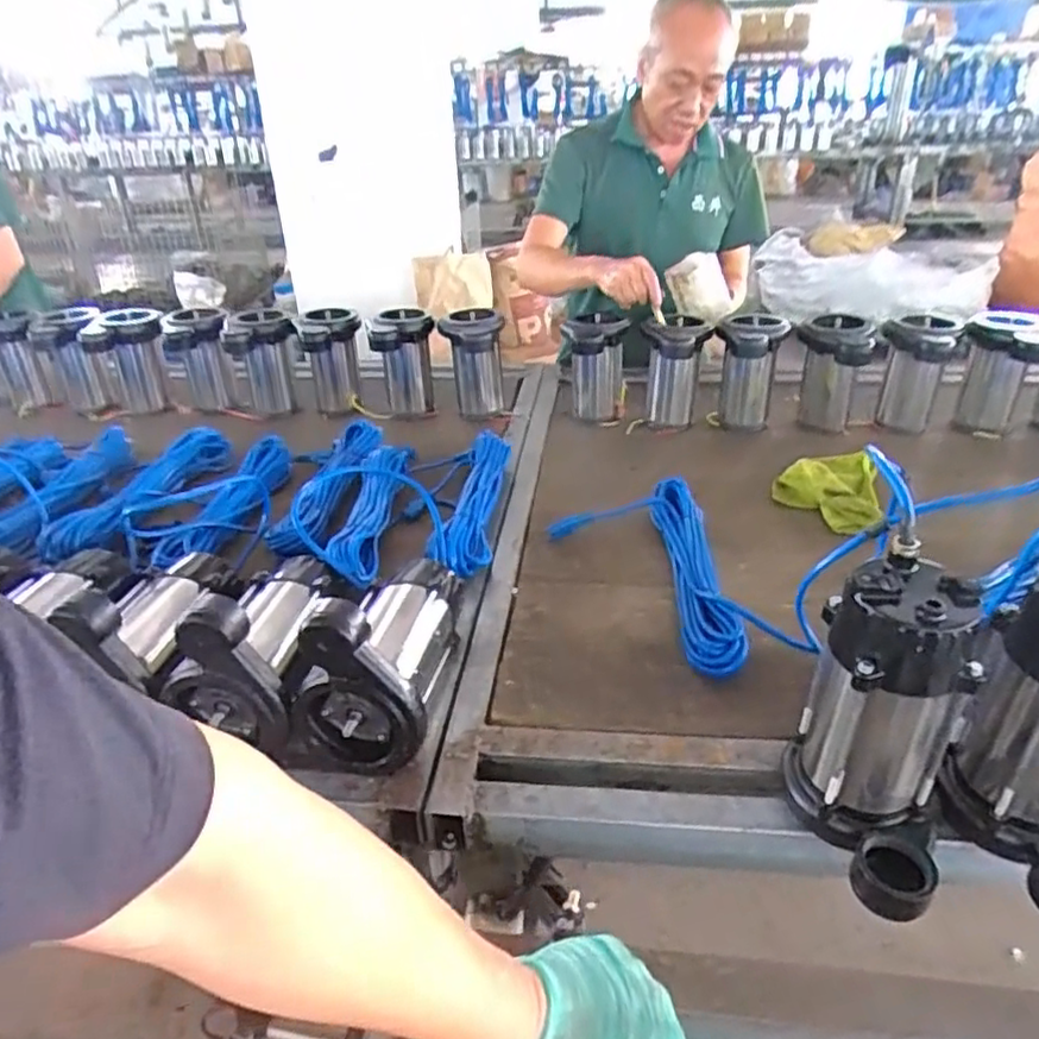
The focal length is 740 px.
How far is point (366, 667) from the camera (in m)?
0.675
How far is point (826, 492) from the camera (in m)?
1.064
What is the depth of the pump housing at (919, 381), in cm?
125.4
